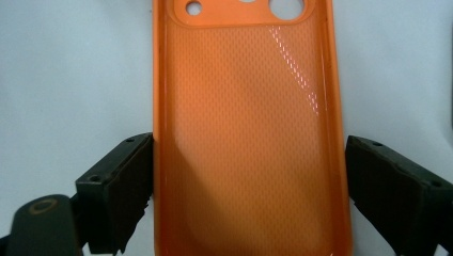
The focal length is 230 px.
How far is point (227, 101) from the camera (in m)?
0.09
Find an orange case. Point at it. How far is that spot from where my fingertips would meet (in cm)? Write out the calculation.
Where the fingertips would meet: at (244, 141), depth ≈ 11.2 cm
Orange case: at (250, 189), depth ≈ 8.6 cm
Ahead = object depth - fingertip depth = 8.6 - 11.2 = -2.6 cm
Right of the fingertips ≈ 0.0 cm
Down from the fingertips ≈ 1.6 cm
Total distance = sqrt(ahead^2 + right^2 + down^2) = sqrt((-2.6)^2 + 0.0^2 + 1.6^2) = 3.1 cm
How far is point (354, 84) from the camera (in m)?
0.10
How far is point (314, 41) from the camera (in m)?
0.09
